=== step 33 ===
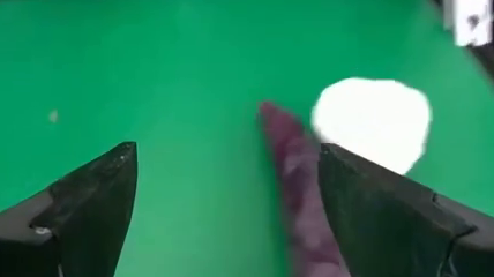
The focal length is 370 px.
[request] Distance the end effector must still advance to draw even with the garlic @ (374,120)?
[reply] roughly 7.2 cm
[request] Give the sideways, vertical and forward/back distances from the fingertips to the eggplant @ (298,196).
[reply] right: 3.9 cm / down: 5.1 cm / forward: 5.6 cm
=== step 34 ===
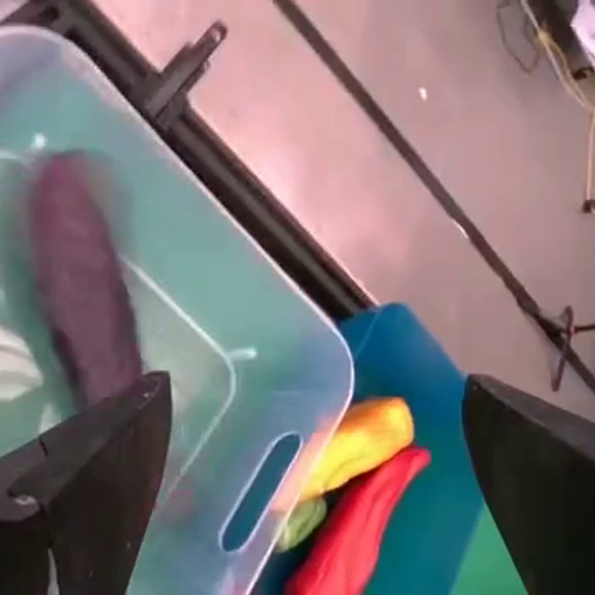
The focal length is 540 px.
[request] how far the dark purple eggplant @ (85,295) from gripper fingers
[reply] roughly 17.1 cm
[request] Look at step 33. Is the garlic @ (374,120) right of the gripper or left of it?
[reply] right
